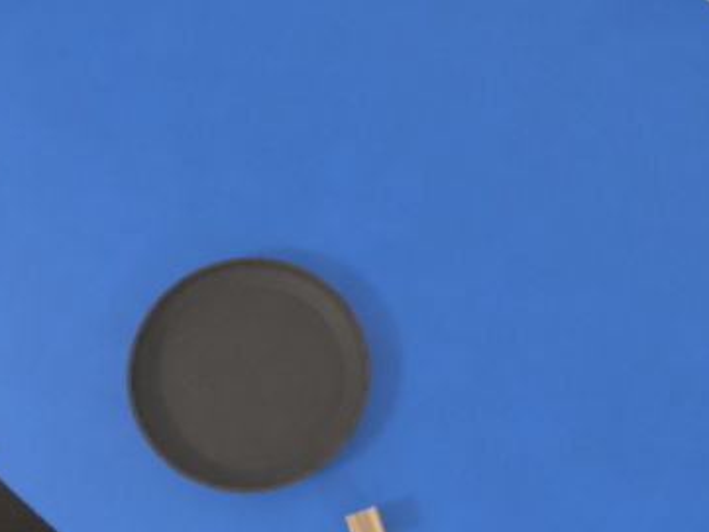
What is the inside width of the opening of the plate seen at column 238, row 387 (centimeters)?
22.1 centimetres.
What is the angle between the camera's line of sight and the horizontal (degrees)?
72°.
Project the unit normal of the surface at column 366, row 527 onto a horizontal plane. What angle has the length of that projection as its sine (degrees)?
0°.
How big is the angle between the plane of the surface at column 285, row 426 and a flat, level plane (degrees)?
0°.
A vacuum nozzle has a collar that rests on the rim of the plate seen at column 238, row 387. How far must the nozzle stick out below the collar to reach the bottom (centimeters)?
2.1 centimetres.
